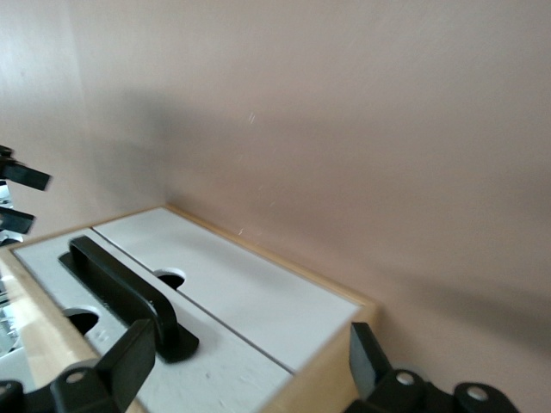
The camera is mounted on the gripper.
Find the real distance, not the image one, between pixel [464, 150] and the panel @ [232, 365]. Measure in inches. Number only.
8.2
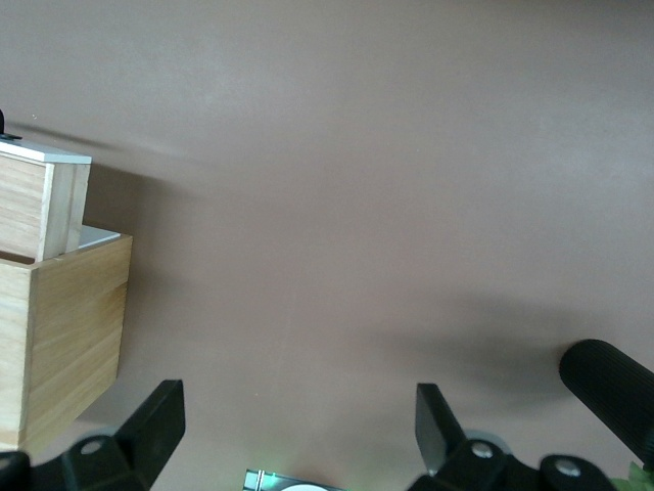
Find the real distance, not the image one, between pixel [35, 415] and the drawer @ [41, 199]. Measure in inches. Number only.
10.2
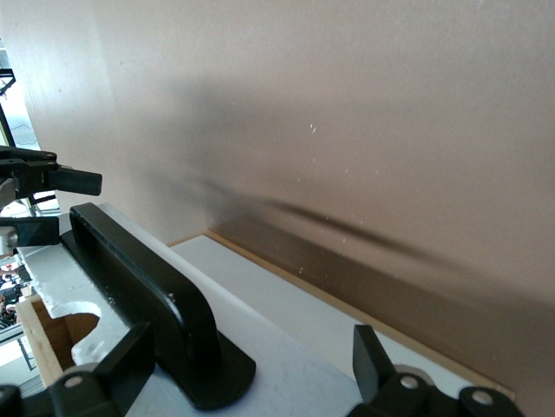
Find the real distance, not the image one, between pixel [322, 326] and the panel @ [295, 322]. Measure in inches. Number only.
0.8
